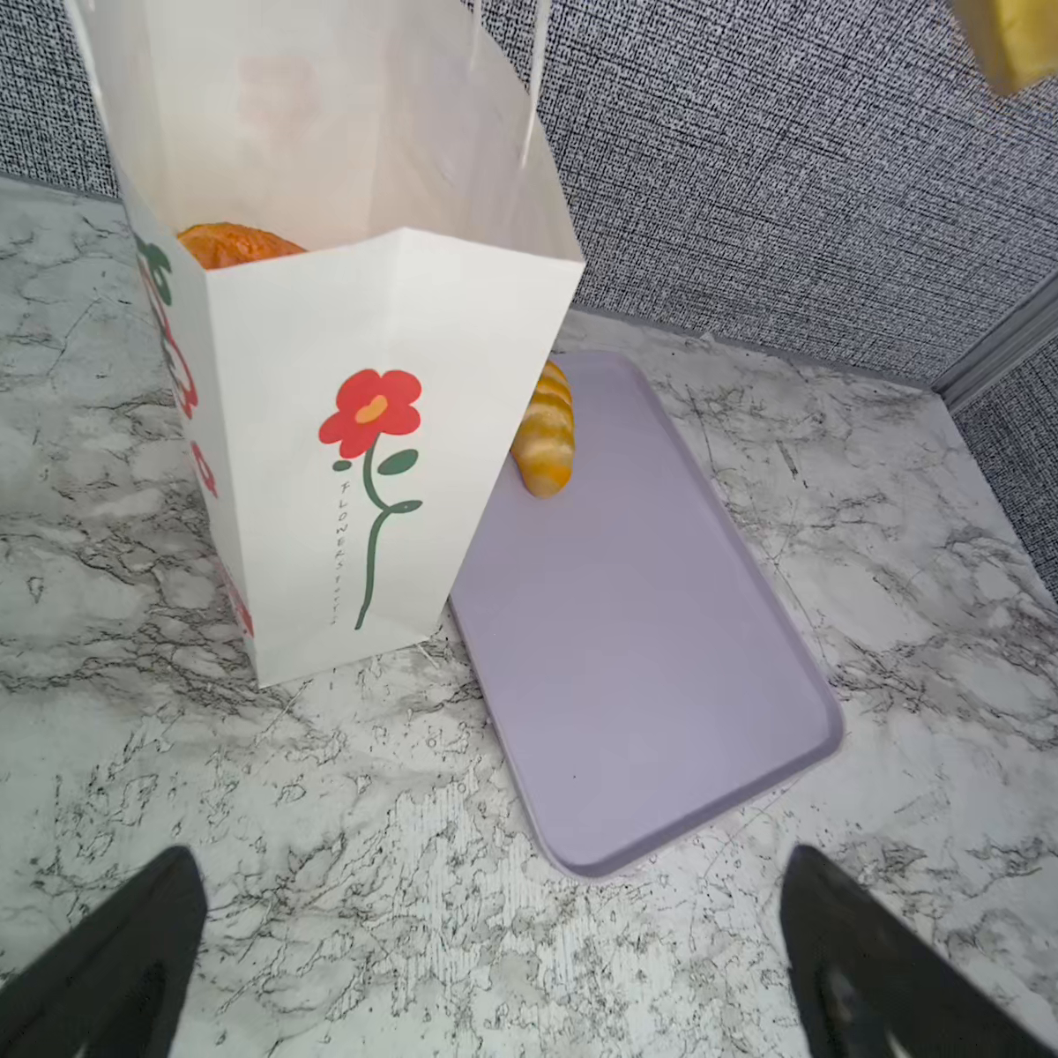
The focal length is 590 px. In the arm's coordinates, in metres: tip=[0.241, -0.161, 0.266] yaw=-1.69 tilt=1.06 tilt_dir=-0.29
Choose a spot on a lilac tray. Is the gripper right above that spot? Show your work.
Lilac tray: at (657, 692)
Going straight down, the gripper lands at: (329, 926)
Offset right in the image ≈ 0.211 m
Offset up in the image ≈ 0.134 m
Image right, in the arm's axes = (cos(yaw), sin(yaw)) = (cos(-1.69), sin(-1.69)) = (-0.119, -0.993)
Image up, in the arm's axes = (-sin(yaw), cos(yaw)) = (0.993, -0.119)
Move = offset right × image right + offset up × image up = 0.211 × (-0.119, -0.993) + 0.134 × (0.993, -0.119) = (0.108, -0.225) m
Target = tip + move = (0.241, -0.161) + (0.108, -0.225) = (0.349, -0.386) m
Length of the move = √(0.108² + (-0.225)²) = 0.250 m
Lined up (within 0.02 m)? 0.250 ≥ 0.02, so no
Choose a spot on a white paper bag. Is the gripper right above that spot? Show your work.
White paper bag: at (322, 122)
Going straight down, the gripper lands at: (329, 926)
Offset right in the image ≈ -0.065 m
Offset up in the image ≈ 0.329 m
Image right, in the arm's axes = (cos(yaw), sin(yaw)) = (cos(-1.69), sin(-1.69)) = (-0.119, -0.993)
Image up, in the arm's axes = (-sin(yaw), cos(yaw)) = (0.993, -0.119)
Move = offset right × image right + offset up × image up = -0.065 × (-0.119, -0.993) + 0.329 × (0.993, -0.119) = (0.334, 0.025) m
Target = tip + move = (0.241, -0.161) + (0.334, 0.025) = (0.575, -0.136) m
Length of the move = √(0.334² + 0.025²) = 0.335 m
Lined up (within 0.02 m)? 0.335 ≥ 0.02, so no
